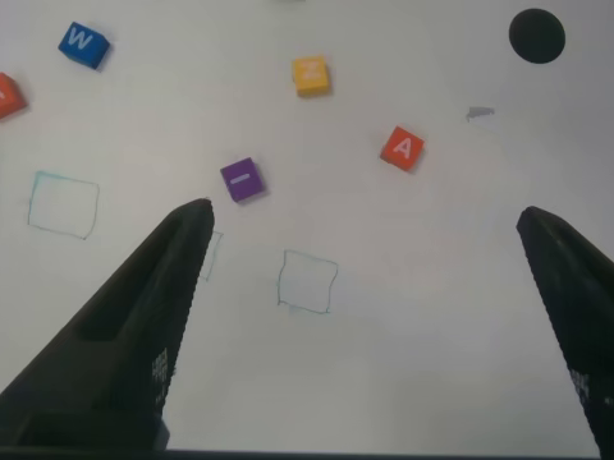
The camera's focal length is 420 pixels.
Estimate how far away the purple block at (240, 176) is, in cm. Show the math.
Actual size ≈ 3.0 cm
Edge pixels: (235, 164), (249, 195)
Size in pixels = √((249 - 235)² + (195 - 164)²) = 34 px
Depth = focal length · actual size / size in pixels = 420 · 3.0 / 34 = 37.1 cm
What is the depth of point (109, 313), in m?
0.086
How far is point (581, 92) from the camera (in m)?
0.415
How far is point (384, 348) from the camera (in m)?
0.378
